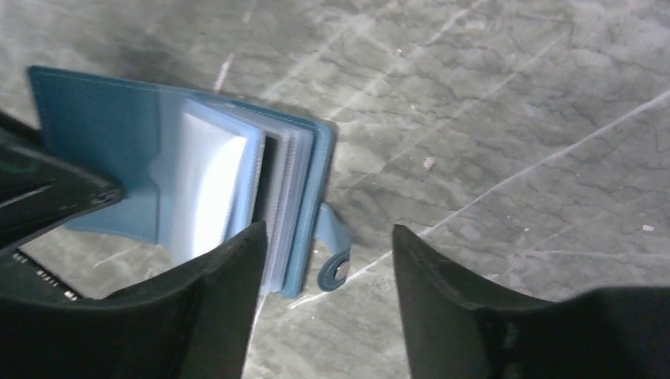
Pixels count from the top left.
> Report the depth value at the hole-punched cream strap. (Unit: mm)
no hole-punched cream strap in view
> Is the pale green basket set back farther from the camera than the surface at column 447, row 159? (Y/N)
can't see any pale green basket
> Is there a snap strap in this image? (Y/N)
Y
